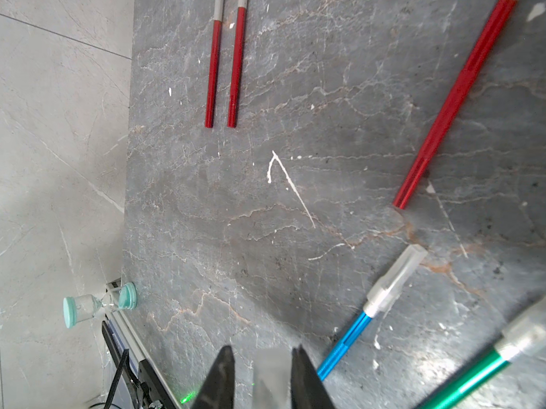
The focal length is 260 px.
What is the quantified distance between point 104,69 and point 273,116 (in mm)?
423

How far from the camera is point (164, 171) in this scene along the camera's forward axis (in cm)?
35.3

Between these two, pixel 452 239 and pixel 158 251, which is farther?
pixel 158 251

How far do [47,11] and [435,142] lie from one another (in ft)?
1.835

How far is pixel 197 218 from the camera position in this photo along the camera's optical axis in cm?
30.1

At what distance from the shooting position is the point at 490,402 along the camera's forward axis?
12.8 cm

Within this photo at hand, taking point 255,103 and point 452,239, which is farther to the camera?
point 255,103

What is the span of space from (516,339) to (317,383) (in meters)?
0.099

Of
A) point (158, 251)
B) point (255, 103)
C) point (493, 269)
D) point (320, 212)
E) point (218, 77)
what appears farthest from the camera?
point (158, 251)

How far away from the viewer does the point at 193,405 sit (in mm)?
66

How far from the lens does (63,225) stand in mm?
477

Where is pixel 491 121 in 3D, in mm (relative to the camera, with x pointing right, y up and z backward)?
(101, 36, -125)

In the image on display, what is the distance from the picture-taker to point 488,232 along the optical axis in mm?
127

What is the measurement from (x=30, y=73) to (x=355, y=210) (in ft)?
1.718

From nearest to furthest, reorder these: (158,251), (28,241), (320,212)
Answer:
(320,212)
(158,251)
(28,241)

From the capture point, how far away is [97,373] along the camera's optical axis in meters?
0.596

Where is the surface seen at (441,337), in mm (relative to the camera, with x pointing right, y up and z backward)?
(89, -66, -141)

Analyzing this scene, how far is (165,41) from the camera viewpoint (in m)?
0.339

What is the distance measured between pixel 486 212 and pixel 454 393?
0.084 m

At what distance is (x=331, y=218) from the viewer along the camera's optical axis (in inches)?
7.22

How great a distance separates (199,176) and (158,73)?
0.164m

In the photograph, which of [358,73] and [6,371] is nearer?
[358,73]

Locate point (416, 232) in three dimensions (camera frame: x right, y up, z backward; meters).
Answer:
(0.079, -0.015, -0.148)
